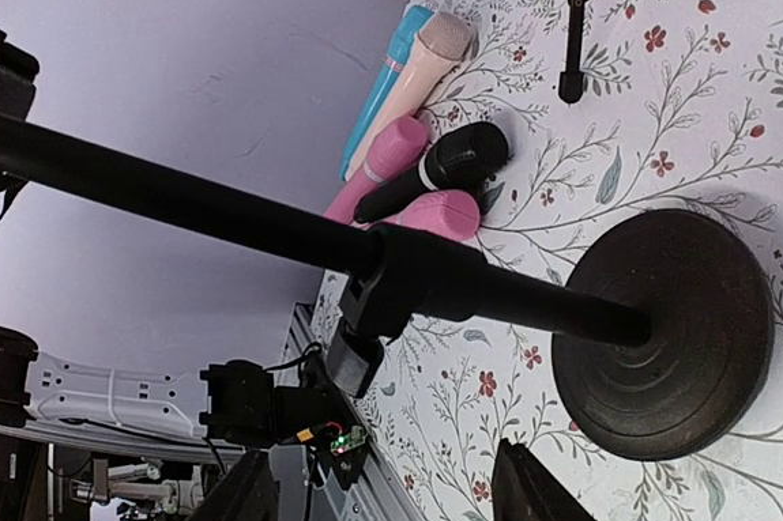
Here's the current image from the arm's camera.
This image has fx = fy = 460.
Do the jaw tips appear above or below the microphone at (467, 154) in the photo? below
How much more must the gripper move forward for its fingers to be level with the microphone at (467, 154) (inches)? 9.6 inches
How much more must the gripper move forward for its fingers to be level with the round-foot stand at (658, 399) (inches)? 2.1 inches
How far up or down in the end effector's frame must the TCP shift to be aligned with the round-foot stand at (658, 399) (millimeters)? down: 45 millimeters
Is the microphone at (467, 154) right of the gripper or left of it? right
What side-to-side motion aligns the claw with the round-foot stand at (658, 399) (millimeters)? right: 116 millimeters
